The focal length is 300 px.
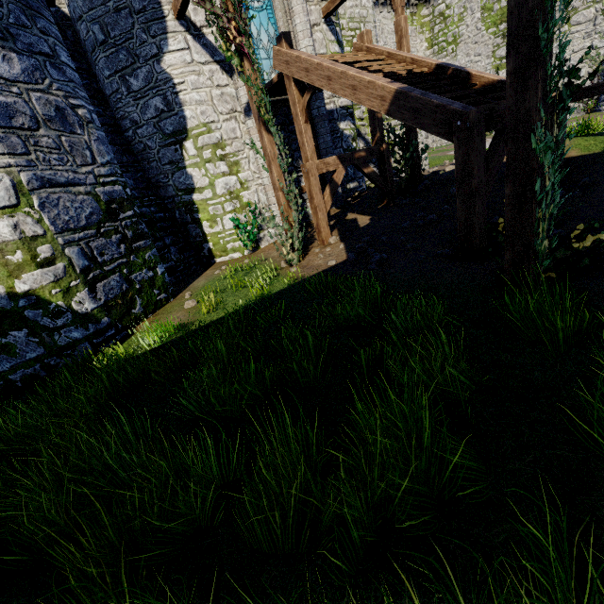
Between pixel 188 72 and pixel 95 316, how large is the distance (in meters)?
8.46

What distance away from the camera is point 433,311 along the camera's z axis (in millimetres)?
4527

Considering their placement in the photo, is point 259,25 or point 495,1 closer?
point 259,25

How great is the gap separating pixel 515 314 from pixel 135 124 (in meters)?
12.7

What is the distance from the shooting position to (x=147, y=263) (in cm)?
808

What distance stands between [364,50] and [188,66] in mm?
5630

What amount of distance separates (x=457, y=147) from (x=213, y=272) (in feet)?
26.9

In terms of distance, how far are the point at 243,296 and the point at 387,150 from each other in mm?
7400

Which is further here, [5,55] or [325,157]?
[325,157]

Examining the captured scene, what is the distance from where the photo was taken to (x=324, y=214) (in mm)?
9641

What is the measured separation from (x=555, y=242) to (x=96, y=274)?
8.10 m

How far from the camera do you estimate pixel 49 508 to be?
2.69 m

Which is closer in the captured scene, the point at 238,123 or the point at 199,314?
the point at 199,314

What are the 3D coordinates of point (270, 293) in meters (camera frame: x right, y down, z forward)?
(-0.75, -0.19, 7.20)

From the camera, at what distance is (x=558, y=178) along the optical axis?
329cm

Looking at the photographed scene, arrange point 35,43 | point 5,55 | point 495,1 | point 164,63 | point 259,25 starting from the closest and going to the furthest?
point 5,55 → point 35,43 → point 164,63 → point 259,25 → point 495,1

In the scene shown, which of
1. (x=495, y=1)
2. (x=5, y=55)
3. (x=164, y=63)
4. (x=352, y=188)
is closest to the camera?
(x=5, y=55)

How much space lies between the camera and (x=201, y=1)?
6.42 meters

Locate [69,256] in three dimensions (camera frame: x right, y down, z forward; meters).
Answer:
(-4.70, -0.92, 6.10)

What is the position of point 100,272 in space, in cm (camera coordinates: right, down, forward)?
(-448, -66, 671)

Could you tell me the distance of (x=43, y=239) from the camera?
575cm

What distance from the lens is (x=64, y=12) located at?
1038 centimetres

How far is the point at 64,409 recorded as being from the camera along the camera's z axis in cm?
454
